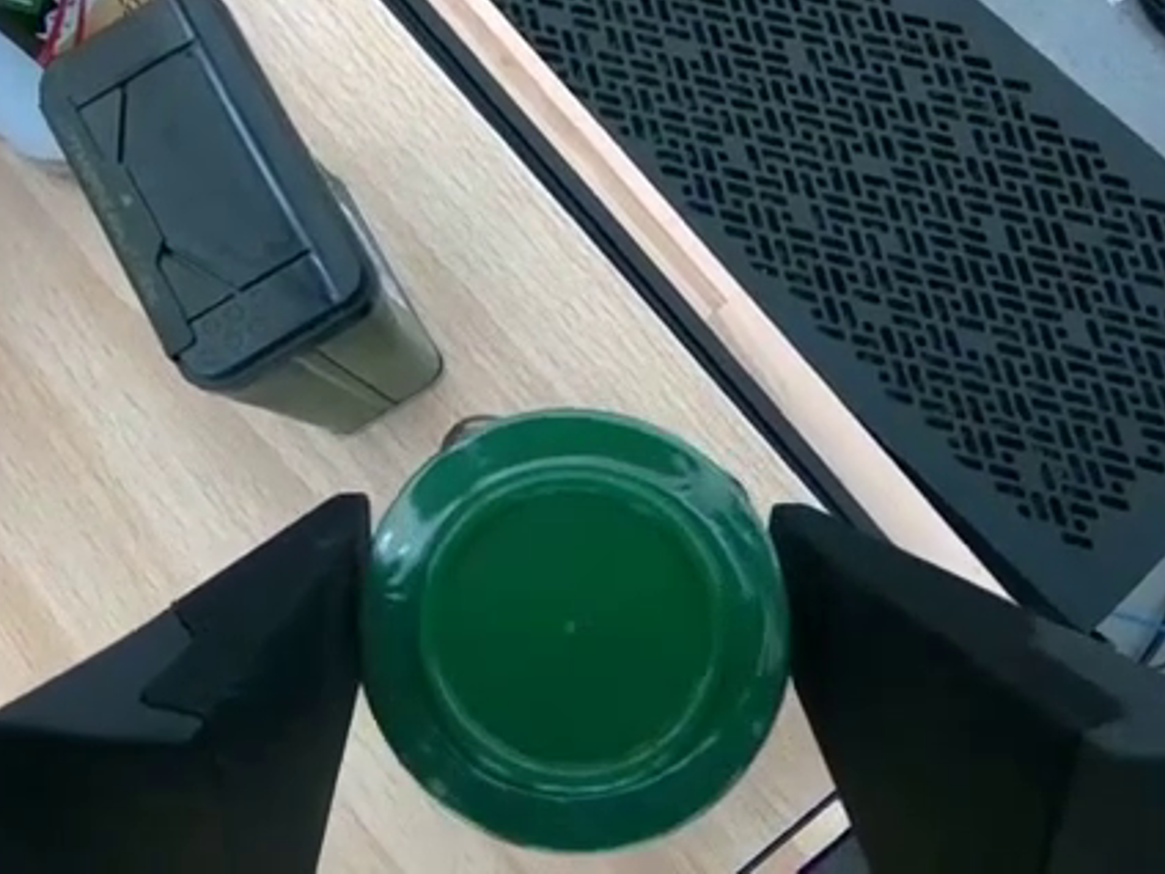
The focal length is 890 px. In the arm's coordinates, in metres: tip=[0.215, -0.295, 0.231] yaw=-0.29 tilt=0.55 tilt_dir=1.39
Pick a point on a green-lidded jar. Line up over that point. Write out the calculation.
Green-lidded jar: at (570, 625)
Where the gripper would land: (576, 536)
Offset right in the image ~ -0.002 m
Offset up in the image ~ -0.009 m
Image right, in the arm's axes = (cos(yaw), sin(yaw)) = (cos(-0.29), sin(-0.29)) = (0.958, -0.286)
Image up, in the arm's axes = (-sin(yaw), cos(yaw)) = (0.286, 0.958)
Move = offset right * image right + offset up * image up = -0.002 * (0.958, -0.286) + (-0.009) * (0.286, 0.958) = (-0.004, -0.008) m
Target = tip + move = (0.215, -0.295) + (-0.004, -0.008) = (0.211, -0.303) m
Length of the move = sqrt((-0.004)**2 + (-0.008)**2) = 0.009 m
Lined up to begin with (within 0.02 m)? 0.009 < 0.02, so yes
